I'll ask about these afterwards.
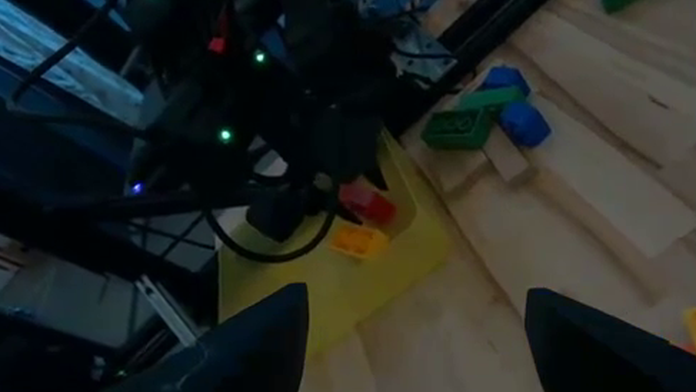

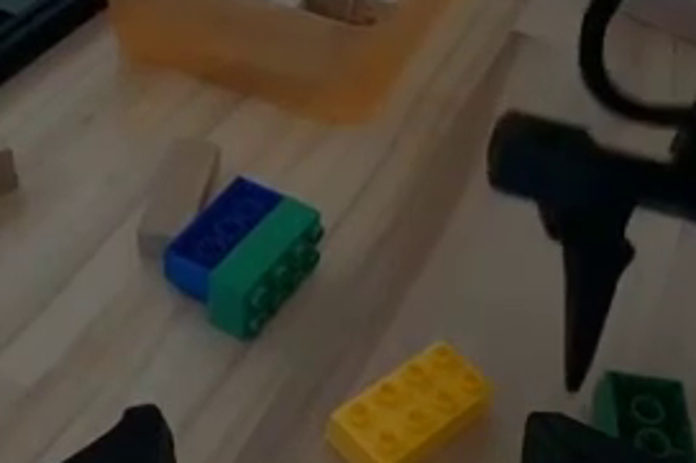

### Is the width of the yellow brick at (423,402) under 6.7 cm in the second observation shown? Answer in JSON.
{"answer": true}

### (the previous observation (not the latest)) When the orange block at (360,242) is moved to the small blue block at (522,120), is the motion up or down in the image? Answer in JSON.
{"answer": "up"}

